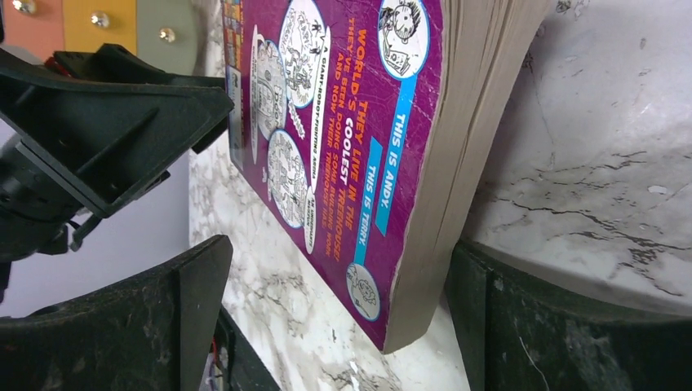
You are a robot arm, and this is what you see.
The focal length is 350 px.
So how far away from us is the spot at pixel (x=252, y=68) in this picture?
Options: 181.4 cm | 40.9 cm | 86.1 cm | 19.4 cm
19.4 cm

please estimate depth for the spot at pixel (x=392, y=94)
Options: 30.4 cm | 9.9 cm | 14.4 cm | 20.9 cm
9.9 cm

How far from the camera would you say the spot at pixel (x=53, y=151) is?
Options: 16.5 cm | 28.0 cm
16.5 cm

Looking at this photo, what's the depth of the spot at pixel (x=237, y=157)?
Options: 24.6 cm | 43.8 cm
24.6 cm

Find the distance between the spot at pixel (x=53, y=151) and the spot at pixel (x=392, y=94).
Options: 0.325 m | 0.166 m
0.166 m

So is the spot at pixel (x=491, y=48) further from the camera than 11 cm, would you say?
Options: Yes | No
No

